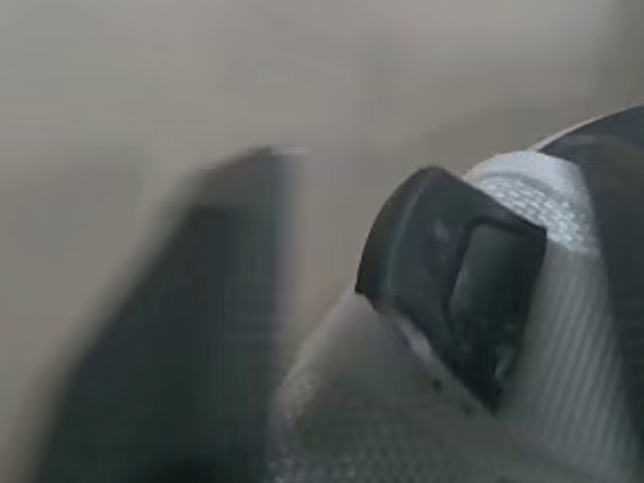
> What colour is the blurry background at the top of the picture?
Greyish beige
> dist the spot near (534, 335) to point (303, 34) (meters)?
0.07m
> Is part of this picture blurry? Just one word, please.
Yes
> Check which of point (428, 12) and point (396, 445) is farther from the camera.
point (428, 12)
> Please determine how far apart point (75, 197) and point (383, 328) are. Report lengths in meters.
0.05m
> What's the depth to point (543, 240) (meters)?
0.09m
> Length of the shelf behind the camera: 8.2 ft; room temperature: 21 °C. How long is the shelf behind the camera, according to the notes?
The shelf behind the camera is 8.2 ft long.
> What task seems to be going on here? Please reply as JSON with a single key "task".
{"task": "unclear, but a gripper seems to be close to a textured grey and white item with a dark plastic-looking part"}
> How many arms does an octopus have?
Eight arms
